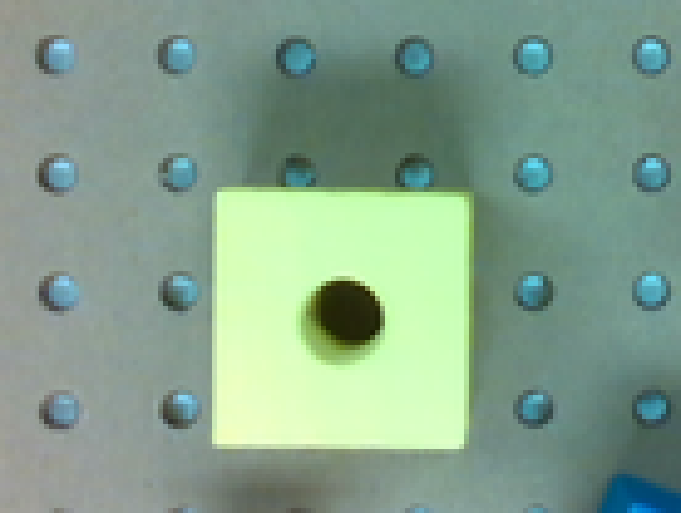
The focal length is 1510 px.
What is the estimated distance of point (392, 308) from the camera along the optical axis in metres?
0.296

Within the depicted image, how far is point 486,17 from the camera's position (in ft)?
1.050

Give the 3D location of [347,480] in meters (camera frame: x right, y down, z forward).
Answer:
(0.002, 0.048, 0.331)

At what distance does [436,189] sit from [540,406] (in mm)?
52

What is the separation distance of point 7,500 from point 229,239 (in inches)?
3.34

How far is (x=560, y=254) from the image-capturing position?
322 millimetres

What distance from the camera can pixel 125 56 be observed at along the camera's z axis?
0.329m

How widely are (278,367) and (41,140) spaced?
3.03 inches

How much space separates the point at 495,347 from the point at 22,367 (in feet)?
0.332

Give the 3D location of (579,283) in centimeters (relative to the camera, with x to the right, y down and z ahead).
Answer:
(5.1, 0.6, 32.2)

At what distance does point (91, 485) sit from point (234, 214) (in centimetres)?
7.7

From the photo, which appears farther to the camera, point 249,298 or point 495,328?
point 495,328

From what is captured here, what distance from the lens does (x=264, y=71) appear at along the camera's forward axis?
0.326 metres

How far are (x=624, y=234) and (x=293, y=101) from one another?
0.251 ft

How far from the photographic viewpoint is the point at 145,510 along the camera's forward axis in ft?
1.102

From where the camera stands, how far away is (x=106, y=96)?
330mm

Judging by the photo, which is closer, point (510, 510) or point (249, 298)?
point (249, 298)

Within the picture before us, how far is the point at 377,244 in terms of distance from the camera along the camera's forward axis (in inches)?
11.62

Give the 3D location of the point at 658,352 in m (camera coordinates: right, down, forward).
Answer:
(0.068, 0.021, 0.322)

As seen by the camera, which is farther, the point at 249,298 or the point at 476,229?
the point at 476,229

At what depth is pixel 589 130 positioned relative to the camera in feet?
1.049
